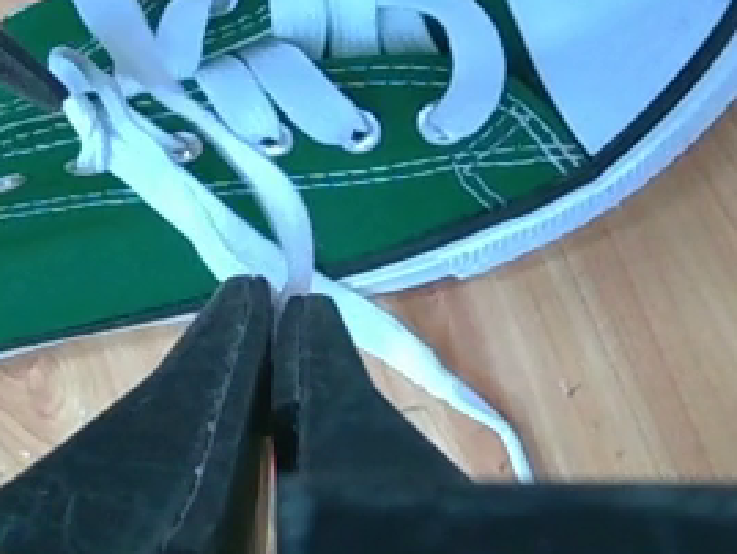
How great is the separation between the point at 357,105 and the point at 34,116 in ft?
0.20

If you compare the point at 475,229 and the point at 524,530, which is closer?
the point at 524,530

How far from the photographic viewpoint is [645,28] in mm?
214

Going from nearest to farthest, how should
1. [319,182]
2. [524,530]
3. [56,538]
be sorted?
[524,530] < [56,538] < [319,182]

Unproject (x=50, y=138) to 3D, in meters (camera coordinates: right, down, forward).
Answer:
(-0.061, -0.026, 0.220)

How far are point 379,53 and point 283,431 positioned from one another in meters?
0.13

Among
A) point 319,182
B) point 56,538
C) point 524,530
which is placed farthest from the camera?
point 319,182

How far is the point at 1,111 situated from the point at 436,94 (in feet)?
0.28

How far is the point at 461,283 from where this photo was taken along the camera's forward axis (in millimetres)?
266

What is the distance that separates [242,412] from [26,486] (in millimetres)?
22

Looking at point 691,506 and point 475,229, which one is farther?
point 475,229

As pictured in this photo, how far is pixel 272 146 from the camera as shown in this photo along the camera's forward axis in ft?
0.74

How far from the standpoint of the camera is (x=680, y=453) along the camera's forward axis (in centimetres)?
25.6

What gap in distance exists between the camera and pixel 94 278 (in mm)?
246

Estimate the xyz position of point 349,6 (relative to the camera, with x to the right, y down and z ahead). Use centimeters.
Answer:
(-0.4, -5.1, 21.7)

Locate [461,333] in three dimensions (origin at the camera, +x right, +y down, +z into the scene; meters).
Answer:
(0.021, 0.012, 0.266)

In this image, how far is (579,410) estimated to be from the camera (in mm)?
261

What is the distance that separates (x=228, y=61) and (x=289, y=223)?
0.03 meters

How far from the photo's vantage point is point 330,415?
10.1 centimetres

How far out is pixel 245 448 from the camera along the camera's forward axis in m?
0.10

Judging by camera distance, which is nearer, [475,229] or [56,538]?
[56,538]

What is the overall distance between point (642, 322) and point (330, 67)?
0.09 metres

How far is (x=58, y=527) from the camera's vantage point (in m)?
0.08
